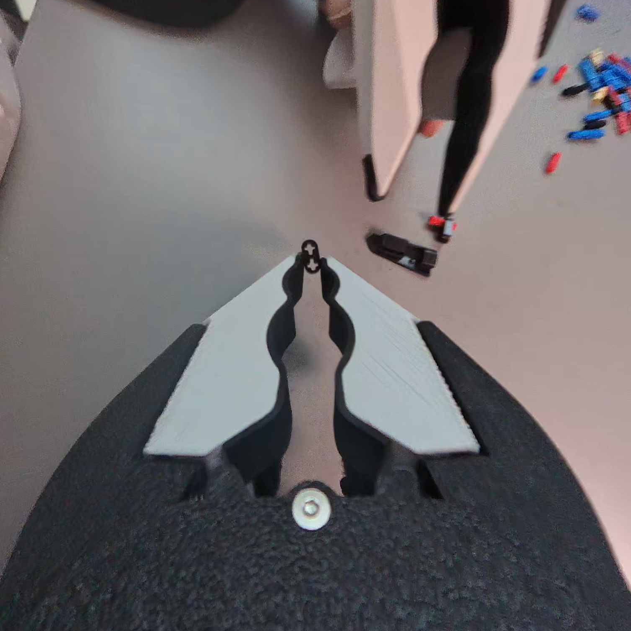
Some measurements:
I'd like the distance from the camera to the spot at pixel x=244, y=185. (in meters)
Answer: around 0.177 meters
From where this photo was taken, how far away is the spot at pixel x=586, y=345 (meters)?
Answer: around 0.191 meters
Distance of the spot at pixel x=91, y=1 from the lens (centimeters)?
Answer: around 18.2 centimeters
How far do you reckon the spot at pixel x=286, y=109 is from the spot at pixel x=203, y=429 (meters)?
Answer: around 0.187 meters
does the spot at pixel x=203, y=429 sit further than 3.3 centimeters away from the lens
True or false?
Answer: true
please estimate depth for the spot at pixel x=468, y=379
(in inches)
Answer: around 3.1 inches
